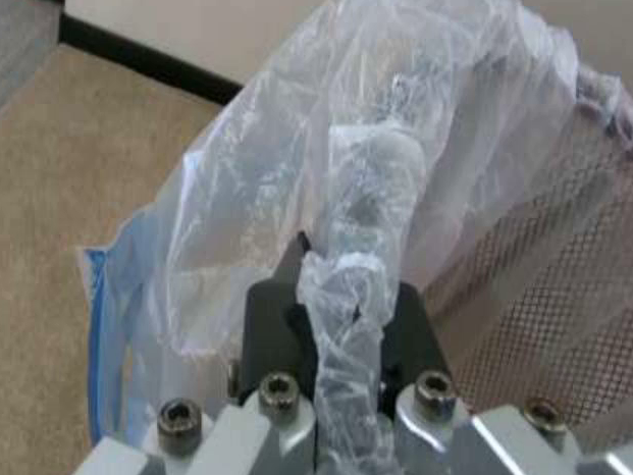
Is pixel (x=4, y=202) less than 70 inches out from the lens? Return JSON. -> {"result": true}
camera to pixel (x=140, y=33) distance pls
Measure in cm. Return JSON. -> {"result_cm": 105}
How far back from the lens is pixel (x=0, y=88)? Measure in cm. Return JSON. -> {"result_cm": 85}
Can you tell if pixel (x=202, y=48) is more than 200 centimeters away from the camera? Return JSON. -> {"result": false}
